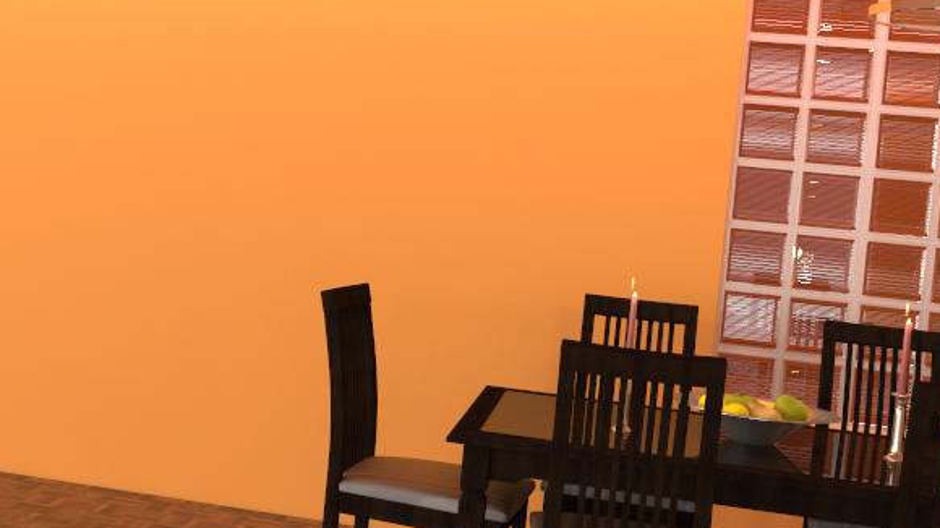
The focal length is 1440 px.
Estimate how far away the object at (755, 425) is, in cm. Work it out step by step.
Edges: (688, 404), (838, 425)
Actual size: about 31.6 cm
Size in the image = sqrt((838 - 688)^2 + (425 - 404)^2) = 151 px
Depth = focal length * actual size / size in the image = 1440 * 31.6 / 151 = 301.4 cm
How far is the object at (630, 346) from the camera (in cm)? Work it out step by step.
Edges: (633, 279), (624, 439)
Actual size: about 33.2 cm
Size in the image = sqrt((633 - 624)^2 + (439 - 279)^2) = 160 px
Depth = focal length * actual size / size in the image = 1440 * 33.2 / 160 = 298.8 cm
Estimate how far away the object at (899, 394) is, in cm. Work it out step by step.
Edges: (909, 306), (893, 463)
Actual size: about 31.9 cm
Size in the image = sqrt((909 - 893)^2 + (463 - 306)^2) = 158 px
Depth = focal length * actual size / size in the image = 1440 * 31.9 / 158 = 290.7 cm
